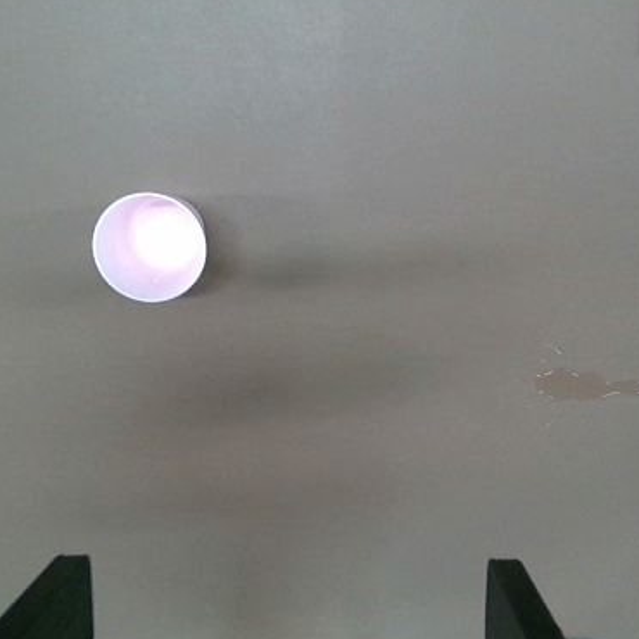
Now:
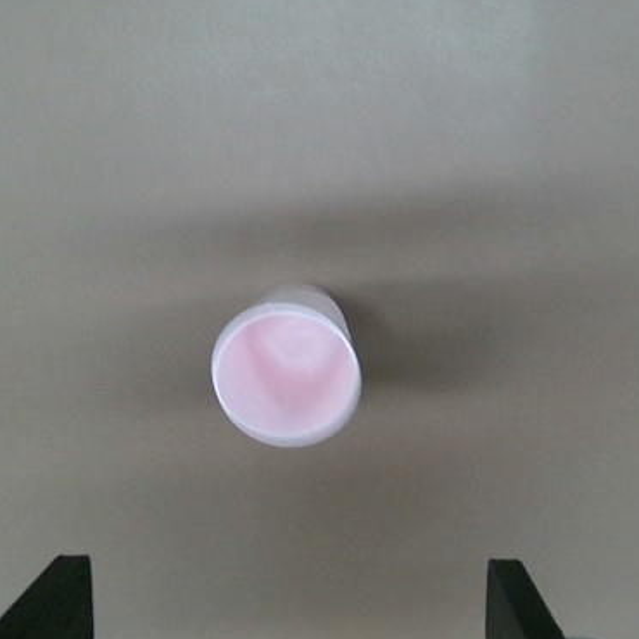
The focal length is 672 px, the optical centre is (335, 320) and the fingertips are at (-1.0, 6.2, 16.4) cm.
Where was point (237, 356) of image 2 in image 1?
[111, 228]
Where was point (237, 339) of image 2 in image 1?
[111, 214]
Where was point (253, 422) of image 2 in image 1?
[122, 281]
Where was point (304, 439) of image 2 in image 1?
[162, 292]
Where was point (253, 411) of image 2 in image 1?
[122, 273]
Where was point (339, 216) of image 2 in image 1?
[199, 141]
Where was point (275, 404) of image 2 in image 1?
[141, 273]
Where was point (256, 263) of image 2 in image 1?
[132, 176]
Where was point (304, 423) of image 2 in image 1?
[163, 283]
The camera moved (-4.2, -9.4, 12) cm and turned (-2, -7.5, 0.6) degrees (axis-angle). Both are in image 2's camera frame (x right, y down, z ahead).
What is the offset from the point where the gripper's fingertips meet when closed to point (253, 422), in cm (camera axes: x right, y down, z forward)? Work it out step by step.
In image 1: (122, 281)
Lens distortion: small
Corrected for the turn = (122, 281) rotated by (2, 7.5, -0.6) degrees = (215, 261)
Parallax in y = 261 - 422 = -161 px
Pixels from centre = 261 - 320 = -59 px
Depth = (focal length * move down - pixels from centre * move ahead) / parallax = (672 * (-9.4) - (-59) * 12) / (-161) = (-6316.8 - (-708)) / (-161) = -5608.8 / (-161) = 34.8 cm
Right of the camera = (x - centre x) * depth / focal length = (253 - 335) * 34.8 / 672 = -4.2 cm
Down from the camera = (y - centre y) * depth / focal length = (422 - 320) * 34.8 / 672 = 5.3 cm
Offset = (right, down, depth) - fingertips = (-4.2, 5.3, 34.8) - (-1.0, 6.2, 16.4) = (-3.2, -0.9, 18.4) cm
If I closed now, would that point be between the fingertips? no
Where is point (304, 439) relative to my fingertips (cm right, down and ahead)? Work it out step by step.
In image 1: (162, 292)
Lens distortion: small
Corrected for the turn = (162, 292) rotated by (2, 7.5, -0.6) degrees = (253, 271)
Parallax in y = 271 - 439 = -168 px
Pixels from centre = 271 - 320 = -49 px
Depth = (focal length * move down - pixels from centre * move ahead) / parallax = (672 * (-9.4) - (-49) * 12) / (-168) = (-6316.8 - (-588)) / (-168) = -5728.8 / (-168) = 34.1 cm
Right of the camera = (x - centre x) * depth / focal length = (304 - 335) * 34.1 / 672 = -1.6 cm
Down from the camera = (y - centre y) * depth / focal length = (439 - 320) * 34.1 / 672 = 6.0 cm
Offset = (right, down, depth) - fingertips = (-1.6, 6.0, 34.1) - (-1.0, 6.2, 16.4) = (-0.6, -0.2, 17.7) cm
If I closed now, would that point be between the fingertips? no
